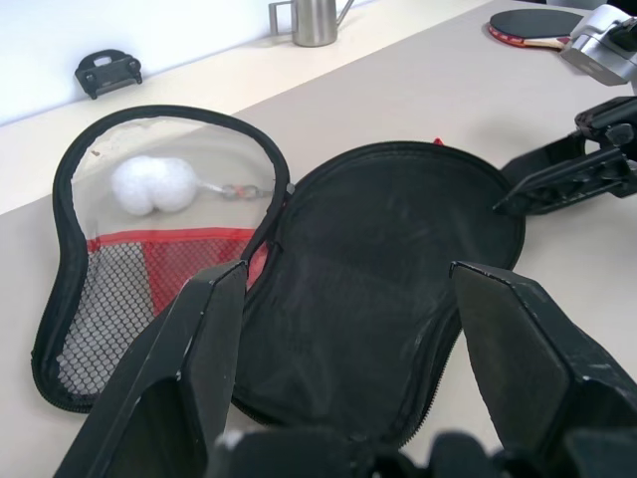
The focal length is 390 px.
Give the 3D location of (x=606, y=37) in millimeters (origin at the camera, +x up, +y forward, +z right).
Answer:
(126, 240, 178)

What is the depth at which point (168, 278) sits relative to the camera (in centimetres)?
26.1

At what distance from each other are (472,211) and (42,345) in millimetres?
295

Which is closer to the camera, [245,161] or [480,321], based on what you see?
[480,321]

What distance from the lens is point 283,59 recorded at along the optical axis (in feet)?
1.892

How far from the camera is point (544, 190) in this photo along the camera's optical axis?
26.4cm

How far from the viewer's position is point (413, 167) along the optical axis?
33.5cm

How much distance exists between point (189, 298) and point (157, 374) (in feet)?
0.055

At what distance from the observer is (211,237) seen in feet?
0.910

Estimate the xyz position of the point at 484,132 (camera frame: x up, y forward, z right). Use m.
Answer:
(0.104, 0.373, 0.158)

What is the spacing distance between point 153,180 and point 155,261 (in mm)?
77

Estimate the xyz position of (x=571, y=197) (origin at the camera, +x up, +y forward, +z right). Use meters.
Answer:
(0.029, 0.258, 0.168)

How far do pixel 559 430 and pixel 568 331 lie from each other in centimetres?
1.6

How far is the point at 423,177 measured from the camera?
1.068ft

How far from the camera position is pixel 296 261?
0.262m

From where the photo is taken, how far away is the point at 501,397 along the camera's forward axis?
0.076 m

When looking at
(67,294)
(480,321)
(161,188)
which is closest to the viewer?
(480,321)

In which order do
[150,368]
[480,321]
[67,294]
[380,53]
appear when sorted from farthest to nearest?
[380,53] → [67,294] → [480,321] → [150,368]

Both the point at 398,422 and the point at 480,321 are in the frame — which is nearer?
the point at 480,321

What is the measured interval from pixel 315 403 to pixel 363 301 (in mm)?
70

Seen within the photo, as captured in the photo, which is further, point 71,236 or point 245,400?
point 71,236

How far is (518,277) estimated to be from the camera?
3.20 inches

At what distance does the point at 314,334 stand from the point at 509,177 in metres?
0.206
